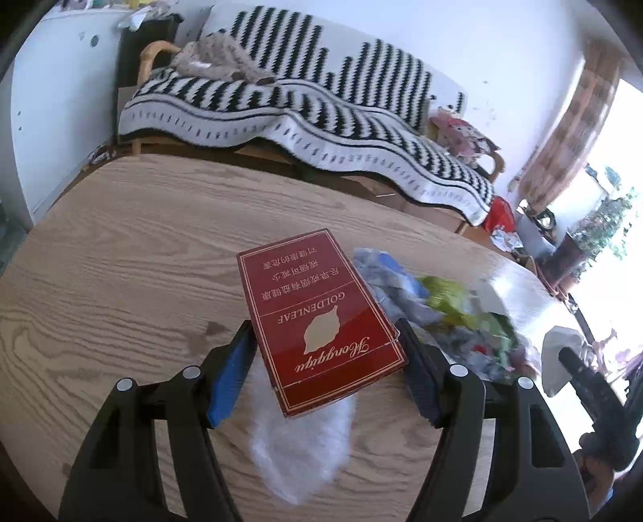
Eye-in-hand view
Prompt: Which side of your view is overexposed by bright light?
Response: The right side

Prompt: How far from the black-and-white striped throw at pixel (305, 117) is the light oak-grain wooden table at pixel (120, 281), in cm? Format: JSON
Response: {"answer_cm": 73.7}

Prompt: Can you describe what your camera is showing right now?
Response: A black gripper is positioned around a dark red box with Chinese characters above a wooden table with crumpled plastic on it, with a patterned, cloth-covered sofa and a bright window behind.

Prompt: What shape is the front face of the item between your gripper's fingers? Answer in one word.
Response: Rectangular

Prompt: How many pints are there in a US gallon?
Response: There are eight pints in a US gallon.

